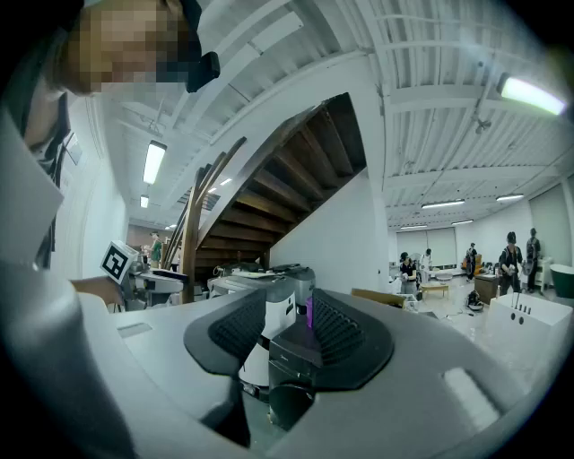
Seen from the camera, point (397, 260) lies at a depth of 4270 mm.
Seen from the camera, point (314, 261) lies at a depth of 1935 mm.
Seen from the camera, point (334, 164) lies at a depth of 1567 mm.
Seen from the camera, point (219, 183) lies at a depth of 1885 mm.
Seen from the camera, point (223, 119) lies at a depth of 1113 mm.
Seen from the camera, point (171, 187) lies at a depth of 2358 mm.
